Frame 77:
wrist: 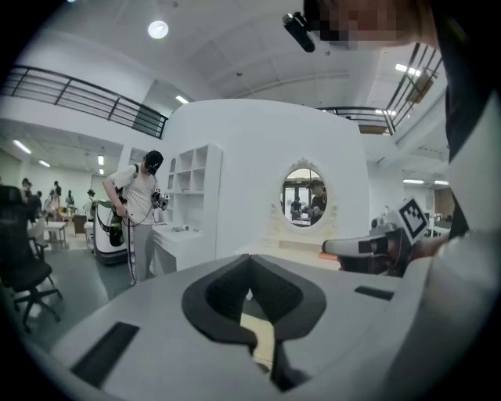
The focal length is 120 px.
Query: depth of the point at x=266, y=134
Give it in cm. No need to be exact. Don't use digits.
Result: One hundred thirty-one centimetres
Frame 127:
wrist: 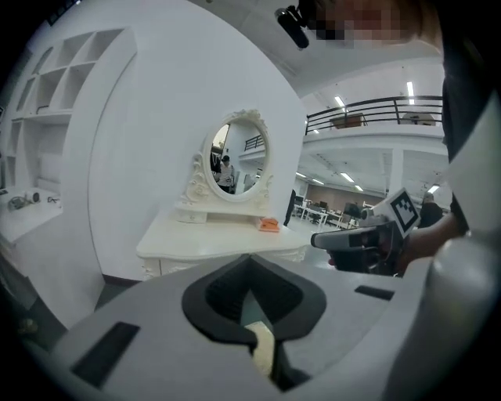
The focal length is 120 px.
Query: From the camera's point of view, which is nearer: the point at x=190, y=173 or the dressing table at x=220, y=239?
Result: The dressing table at x=220, y=239
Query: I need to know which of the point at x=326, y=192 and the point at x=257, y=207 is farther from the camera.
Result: The point at x=326, y=192
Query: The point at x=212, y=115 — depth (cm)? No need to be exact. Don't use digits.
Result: Sixty-eight centimetres
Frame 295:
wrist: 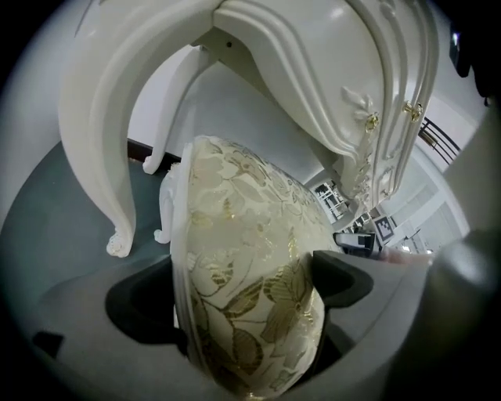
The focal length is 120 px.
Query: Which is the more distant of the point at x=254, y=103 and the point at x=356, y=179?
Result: The point at x=254, y=103
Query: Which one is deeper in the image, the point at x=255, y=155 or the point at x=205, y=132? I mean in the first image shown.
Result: The point at x=205, y=132
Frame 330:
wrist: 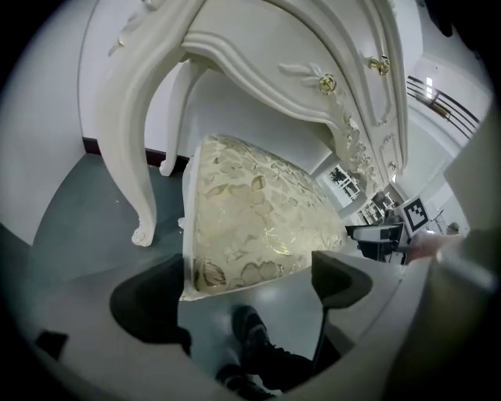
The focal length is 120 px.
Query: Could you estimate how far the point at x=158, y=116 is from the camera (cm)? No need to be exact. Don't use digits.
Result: Thirty-eight centimetres
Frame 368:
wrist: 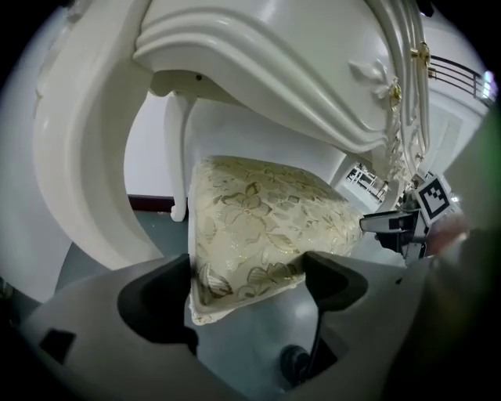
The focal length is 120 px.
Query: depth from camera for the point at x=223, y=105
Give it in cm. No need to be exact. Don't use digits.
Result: Thirty-five centimetres
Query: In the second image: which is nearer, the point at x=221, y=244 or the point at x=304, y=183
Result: The point at x=221, y=244
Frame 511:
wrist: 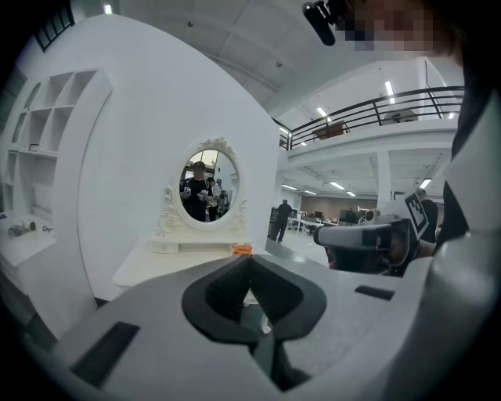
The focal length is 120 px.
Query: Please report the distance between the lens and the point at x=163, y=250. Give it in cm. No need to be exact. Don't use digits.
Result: Sixty centimetres
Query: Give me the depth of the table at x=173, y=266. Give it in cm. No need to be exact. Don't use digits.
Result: Fifty-two centimetres
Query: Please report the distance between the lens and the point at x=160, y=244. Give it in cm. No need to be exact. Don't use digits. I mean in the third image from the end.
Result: Thirty-seven centimetres
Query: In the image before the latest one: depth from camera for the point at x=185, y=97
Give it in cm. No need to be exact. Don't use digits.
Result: Twenty-three centimetres
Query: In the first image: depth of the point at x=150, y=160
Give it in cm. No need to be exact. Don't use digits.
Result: Ninety-one centimetres
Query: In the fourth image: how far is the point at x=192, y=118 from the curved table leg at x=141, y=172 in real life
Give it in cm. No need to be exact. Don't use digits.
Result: Forty-two centimetres
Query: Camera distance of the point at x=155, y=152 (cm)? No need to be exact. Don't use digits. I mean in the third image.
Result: Thirty-eight centimetres
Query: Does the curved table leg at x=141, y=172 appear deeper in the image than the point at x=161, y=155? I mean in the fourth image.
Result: No
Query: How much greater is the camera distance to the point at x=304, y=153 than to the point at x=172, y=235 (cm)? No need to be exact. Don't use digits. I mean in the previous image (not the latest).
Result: Eight centimetres
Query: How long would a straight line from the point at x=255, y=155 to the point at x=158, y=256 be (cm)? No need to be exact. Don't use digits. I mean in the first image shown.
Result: One hundred seventy-nine centimetres
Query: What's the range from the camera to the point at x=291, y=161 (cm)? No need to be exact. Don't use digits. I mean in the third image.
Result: Sixty-eight centimetres
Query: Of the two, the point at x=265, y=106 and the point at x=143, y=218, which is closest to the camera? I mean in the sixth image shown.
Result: The point at x=143, y=218
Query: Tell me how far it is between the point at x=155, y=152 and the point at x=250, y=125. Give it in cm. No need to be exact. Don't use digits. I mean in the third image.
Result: Forty-one centimetres
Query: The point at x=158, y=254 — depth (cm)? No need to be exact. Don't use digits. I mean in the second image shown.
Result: Thirty-three centimetres
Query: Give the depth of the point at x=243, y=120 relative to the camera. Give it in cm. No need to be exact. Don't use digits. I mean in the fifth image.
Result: Forty centimetres
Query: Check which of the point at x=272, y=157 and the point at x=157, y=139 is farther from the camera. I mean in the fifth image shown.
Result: The point at x=272, y=157
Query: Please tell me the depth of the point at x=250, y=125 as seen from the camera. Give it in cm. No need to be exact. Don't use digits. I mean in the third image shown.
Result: Forty-seven centimetres
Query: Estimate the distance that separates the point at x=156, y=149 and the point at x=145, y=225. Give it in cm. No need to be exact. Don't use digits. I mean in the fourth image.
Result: Forty-four centimetres
